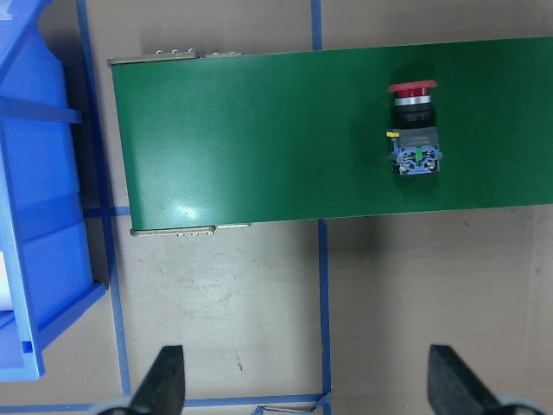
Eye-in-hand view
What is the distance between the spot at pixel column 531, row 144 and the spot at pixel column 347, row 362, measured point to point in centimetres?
It comes to 30.3cm.
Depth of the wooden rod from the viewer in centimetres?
I can't spot any wooden rod.
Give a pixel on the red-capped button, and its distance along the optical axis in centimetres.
column 414, row 129, 34.7cm
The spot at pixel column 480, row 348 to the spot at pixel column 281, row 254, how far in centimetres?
Around 26.2cm.
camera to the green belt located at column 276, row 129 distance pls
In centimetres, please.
36.2cm, roughly.
